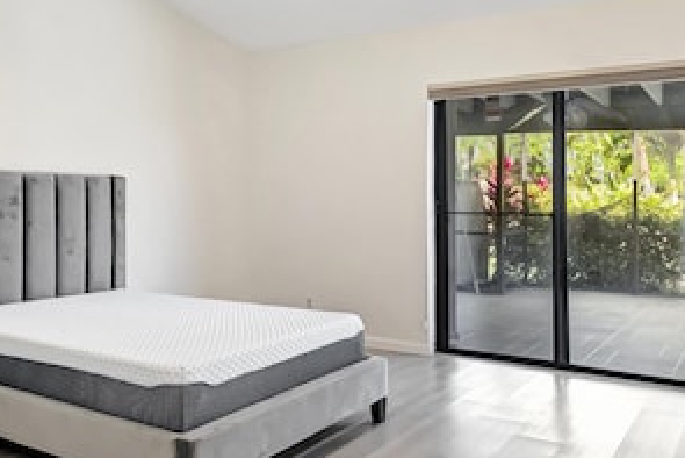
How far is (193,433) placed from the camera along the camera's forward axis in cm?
257

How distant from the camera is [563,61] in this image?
4453mm

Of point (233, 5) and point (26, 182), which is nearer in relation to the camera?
point (26, 182)

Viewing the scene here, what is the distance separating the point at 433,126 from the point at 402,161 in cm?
34

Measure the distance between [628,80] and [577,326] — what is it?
1663 millimetres

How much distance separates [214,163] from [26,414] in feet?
9.99

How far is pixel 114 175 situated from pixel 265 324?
2025mm

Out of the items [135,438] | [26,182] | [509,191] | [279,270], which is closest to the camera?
[135,438]

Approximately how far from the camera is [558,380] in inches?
176

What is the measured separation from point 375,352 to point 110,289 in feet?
6.51

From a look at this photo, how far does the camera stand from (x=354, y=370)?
3446 mm

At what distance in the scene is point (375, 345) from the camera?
17.5 ft

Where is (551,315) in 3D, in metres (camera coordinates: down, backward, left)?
(0.58, -4.80, -1.43)

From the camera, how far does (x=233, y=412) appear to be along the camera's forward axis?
2793 mm

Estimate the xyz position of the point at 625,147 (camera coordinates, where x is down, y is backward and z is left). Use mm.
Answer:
(-537, -4482, -1829)

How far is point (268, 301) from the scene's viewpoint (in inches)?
232

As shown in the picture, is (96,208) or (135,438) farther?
(96,208)

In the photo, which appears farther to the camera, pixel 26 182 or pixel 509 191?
pixel 509 191

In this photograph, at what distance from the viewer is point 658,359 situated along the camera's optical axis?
14.7 ft

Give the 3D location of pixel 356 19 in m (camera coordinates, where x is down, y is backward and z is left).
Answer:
(-1.57, -5.06, -0.10)

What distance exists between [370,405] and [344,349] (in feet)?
1.12

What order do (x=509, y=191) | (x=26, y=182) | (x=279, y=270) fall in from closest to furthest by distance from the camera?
1. (x=26, y=182)
2. (x=509, y=191)
3. (x=279, y=270)

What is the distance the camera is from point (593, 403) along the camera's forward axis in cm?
399
